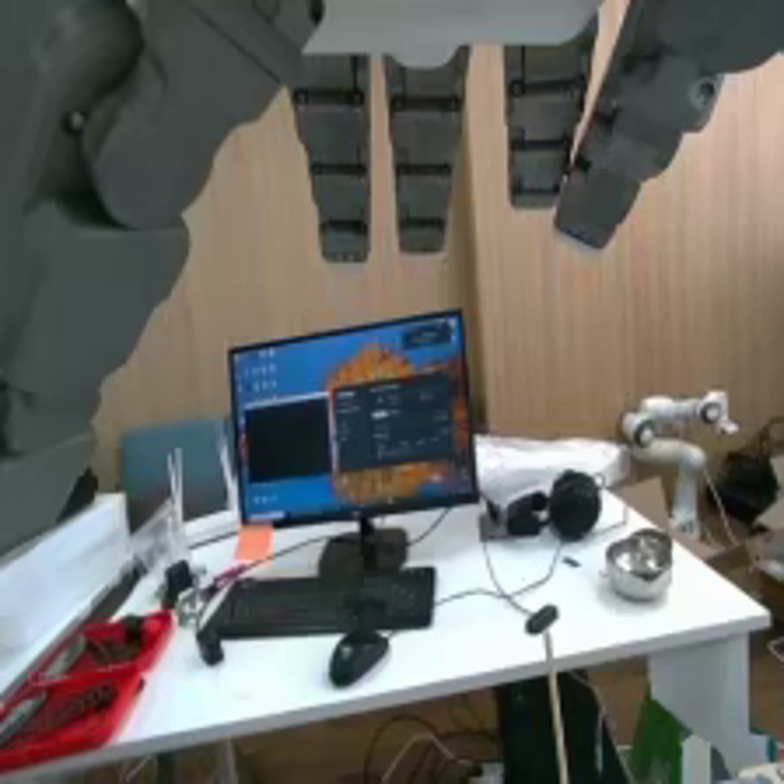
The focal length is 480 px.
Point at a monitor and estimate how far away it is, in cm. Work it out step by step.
Location: (372, 421)
Edge pixels: (237, 439), (471, 416)
Size in the image = √((471 - 237)² + (439 - 416)²) = 235 px
Real size ≈ 53.6 cm
Depth = focal length × real size / size in the image = 480 × 53.6 / 235 = 109.5 cm
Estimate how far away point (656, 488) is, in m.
2.10
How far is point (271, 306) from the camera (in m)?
2.68
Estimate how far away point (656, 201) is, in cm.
260.8
